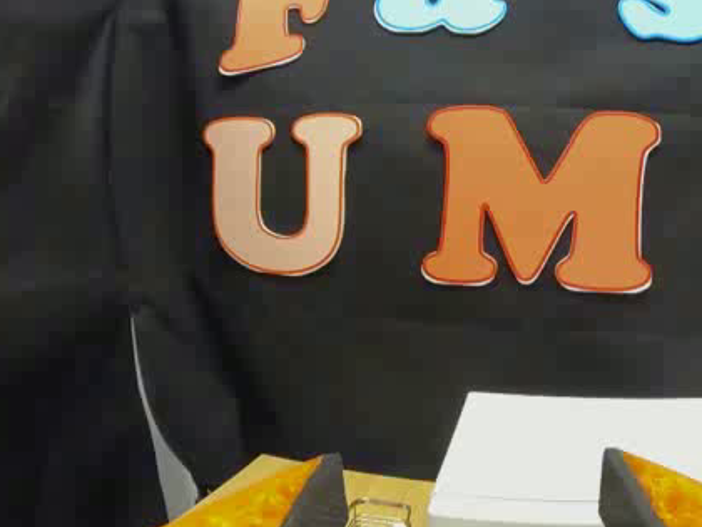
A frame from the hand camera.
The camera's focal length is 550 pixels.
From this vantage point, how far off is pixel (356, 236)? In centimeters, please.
86.2cm.
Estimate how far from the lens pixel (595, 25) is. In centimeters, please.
70.9cm.
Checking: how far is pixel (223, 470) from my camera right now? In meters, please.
1.136m.
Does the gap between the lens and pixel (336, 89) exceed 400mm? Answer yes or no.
Yes.
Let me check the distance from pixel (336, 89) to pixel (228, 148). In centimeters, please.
23.3cm.
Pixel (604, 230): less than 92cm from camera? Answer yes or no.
Yes.
